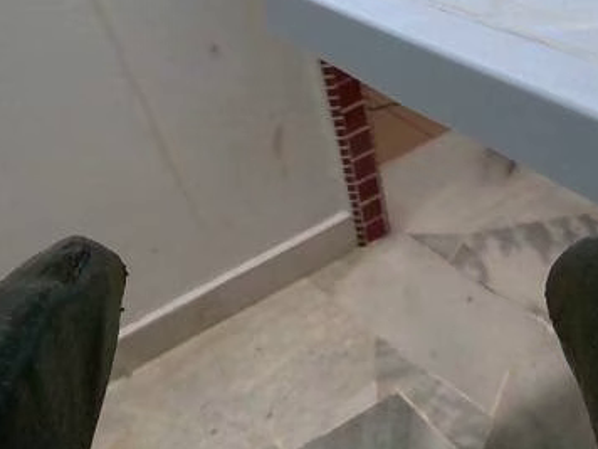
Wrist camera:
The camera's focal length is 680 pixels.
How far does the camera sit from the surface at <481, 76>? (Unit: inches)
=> ~11.7 in
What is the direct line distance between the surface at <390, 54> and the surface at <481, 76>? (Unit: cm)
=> ~6.8 cm
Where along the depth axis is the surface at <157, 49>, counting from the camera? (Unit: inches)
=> ~37.7 in
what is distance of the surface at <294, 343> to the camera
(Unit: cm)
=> ~114.6 cm
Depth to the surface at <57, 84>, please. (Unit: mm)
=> ~917 mm
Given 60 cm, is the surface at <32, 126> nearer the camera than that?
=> no
